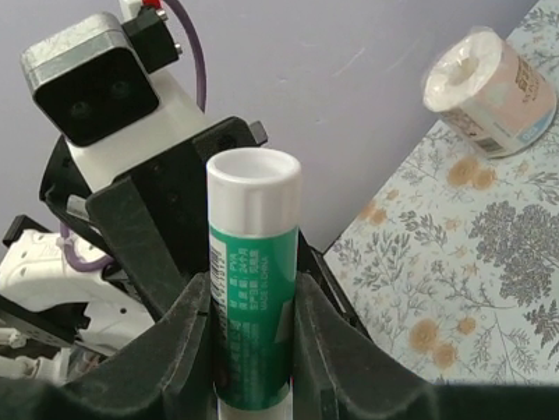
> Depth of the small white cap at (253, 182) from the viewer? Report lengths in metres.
The depth is 0.105 m.
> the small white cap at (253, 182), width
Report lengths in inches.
Close to 0.7 in.
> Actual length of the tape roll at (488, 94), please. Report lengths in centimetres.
About 14.2 cm, I think.
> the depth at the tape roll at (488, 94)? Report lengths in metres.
It's 0.578 m away.
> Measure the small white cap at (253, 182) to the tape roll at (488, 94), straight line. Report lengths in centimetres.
That's roughly 54.6 cm.
